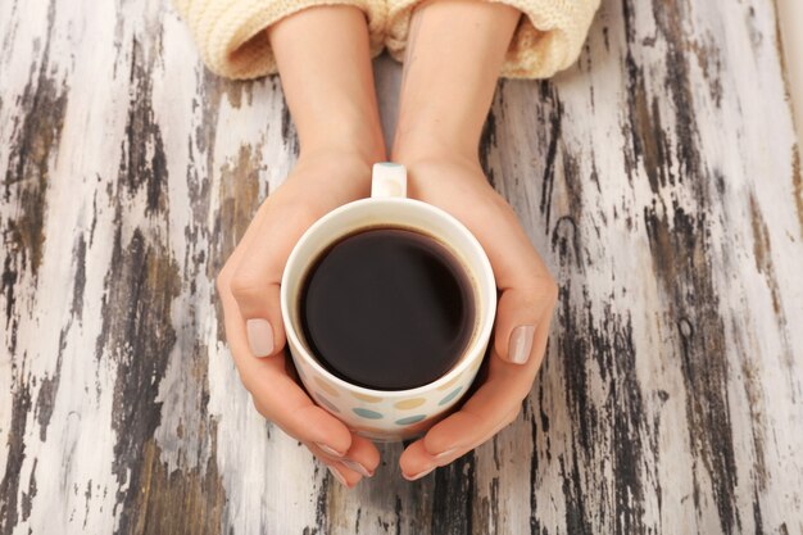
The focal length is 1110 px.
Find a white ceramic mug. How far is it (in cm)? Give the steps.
Pixel: (389, 402)
Opposite edges: (386, 440), (389, 163)
Span in pixels = √((389 − 386)² + (440 − 163)²) = 277 px
True span ≈ 11.3 cm
Depth = focal length × true span / span in pixels = 1110 × 11.3 / 277 = 45.3 cm
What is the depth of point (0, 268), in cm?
57.9
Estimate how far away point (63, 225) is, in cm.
58.9
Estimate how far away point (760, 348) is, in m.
0.570
